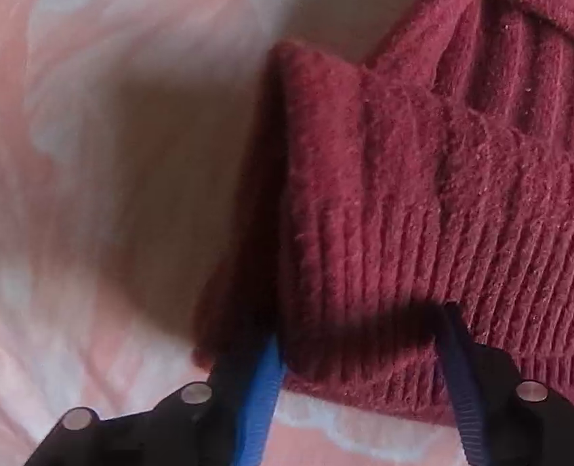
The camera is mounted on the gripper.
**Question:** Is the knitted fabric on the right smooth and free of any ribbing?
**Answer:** No, the knitted fabric has a clearly ribbed texture.

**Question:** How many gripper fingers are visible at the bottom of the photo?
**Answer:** Two gripper fingers are visible.

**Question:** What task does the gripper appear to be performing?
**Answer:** The gripper appears to be grasping or folding a knitted garment.

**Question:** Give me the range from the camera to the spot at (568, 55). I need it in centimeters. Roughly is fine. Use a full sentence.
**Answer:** From the viewpoint of this photo, the spot at (568, 55) is 14 centimetres away.

